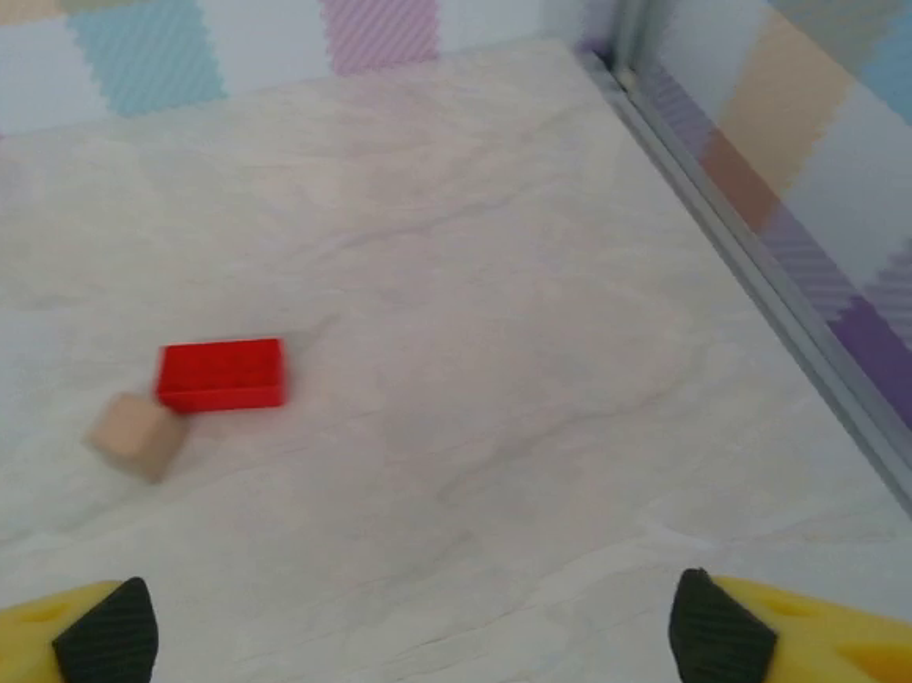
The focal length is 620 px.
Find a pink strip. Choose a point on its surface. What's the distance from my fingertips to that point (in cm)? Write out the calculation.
Where the fingertips would meet: at (412, 611), depth ≈ 9.3 cm
Pink strip: at (372, 35), depth ≈ 48.0 cm
Ahead = object depth - fingertip depth = 48.0 - 9.3 = 38.7 cm
Right of the fingertips ≈ -2.5 cm
Down from the fingertips ≈ -30.4 cm
Distance = sqrt(ahead^2 + right^2 + down^2) = sqrt(38.7^2 + (-2.5)^2 + (-30.4)^2) = 49.3 cm
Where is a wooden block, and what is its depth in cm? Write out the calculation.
Pixel: (138, 435)
Edge pixels: (104, 415), (173, 456)
Size in the image = sqrt((173 - 104)^2 + (456 - 415)^2) = 80 px
Real size ≈ 3.8 cm
Distance = focal length * real size / size in the image = 620 * 3.8 / 80 = 29.4 cm
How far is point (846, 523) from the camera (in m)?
0.29
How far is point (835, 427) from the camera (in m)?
0.31
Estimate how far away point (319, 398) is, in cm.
33.4
